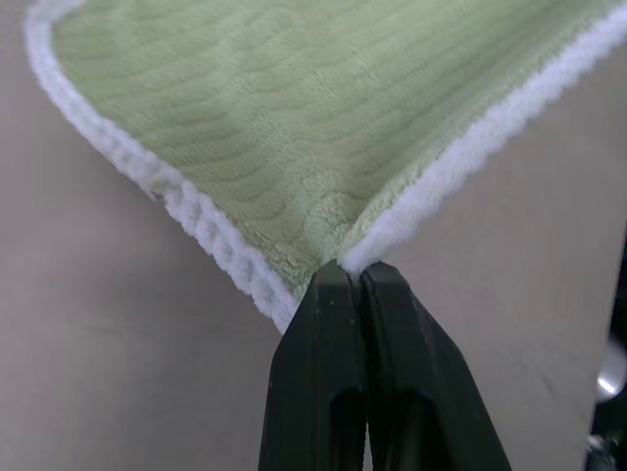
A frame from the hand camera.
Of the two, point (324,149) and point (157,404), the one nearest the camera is point (324,149).
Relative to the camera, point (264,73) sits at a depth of 14.3cm.
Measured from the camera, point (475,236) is 20.6cm away.
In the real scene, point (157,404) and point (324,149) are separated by 11.4cm, point to point.
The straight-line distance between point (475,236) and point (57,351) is 19.9cm.
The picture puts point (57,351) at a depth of 14.4cm.
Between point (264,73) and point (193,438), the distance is 14.1cm.
